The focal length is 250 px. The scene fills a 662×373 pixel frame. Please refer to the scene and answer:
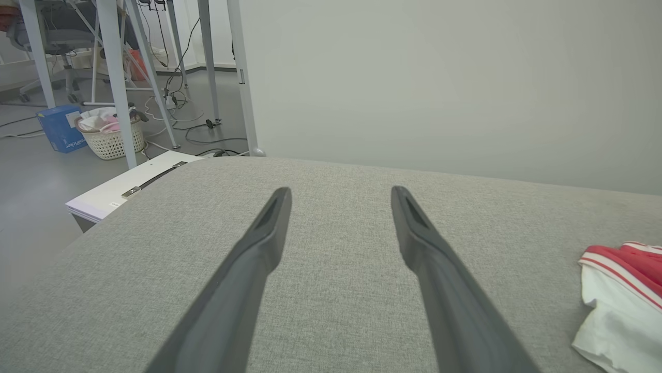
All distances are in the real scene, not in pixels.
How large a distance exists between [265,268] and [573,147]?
0.738 m

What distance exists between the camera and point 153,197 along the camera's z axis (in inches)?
13.46

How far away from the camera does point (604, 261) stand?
0.772ft

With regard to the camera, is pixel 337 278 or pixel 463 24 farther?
pixel 463 24

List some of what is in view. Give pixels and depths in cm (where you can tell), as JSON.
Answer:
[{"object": "laundry basket", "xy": [111, 138], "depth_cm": 105.8}, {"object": "blue box", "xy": [59, 127], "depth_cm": 110.5}, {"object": "garment", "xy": [620, 289]}]

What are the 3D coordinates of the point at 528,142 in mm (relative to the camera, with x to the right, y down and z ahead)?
(448, -80, 559)

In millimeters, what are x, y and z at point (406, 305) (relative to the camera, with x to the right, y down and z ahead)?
(63, 105, 206)

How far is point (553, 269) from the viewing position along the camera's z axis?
23.7cm

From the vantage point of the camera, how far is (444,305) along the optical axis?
0.061 metres

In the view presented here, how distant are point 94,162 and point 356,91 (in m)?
1.251

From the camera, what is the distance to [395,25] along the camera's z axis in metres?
0.492

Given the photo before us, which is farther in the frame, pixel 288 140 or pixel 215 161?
pixel 288 140

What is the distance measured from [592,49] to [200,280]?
0.727m

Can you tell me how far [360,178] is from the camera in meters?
0.377

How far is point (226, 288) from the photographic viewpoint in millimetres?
63

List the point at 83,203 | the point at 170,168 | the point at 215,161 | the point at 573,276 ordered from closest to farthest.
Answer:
the point at 573,276, the point at 215,161, the point at 83,203, the point at 170,168

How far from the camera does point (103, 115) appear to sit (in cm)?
113.8

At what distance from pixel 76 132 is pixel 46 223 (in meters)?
0.609
